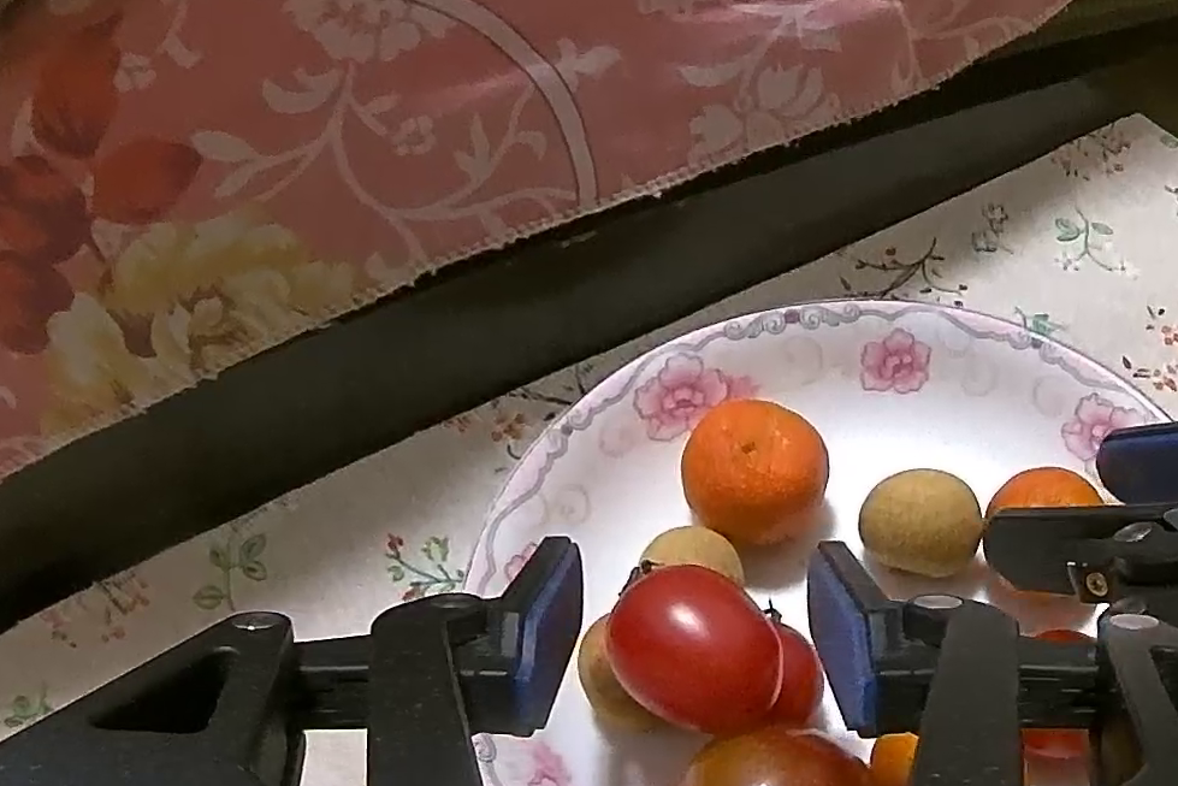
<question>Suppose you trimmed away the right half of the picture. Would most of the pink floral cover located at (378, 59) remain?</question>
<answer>yes</answer>
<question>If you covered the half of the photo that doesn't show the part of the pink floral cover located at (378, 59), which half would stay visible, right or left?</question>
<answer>left</answer>
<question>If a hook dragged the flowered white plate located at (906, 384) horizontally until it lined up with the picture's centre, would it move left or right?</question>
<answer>left</answer>
